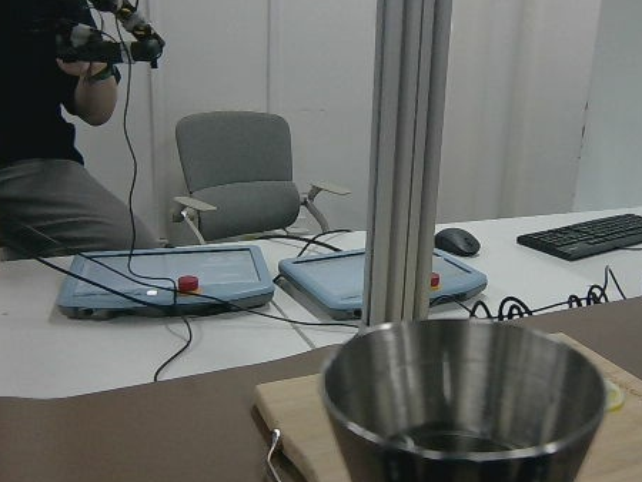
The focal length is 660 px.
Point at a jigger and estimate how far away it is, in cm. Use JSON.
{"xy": [465, 421], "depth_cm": 13.6}
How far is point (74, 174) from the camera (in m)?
1.341
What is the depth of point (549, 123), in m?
2.563
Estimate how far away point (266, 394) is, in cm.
53.0
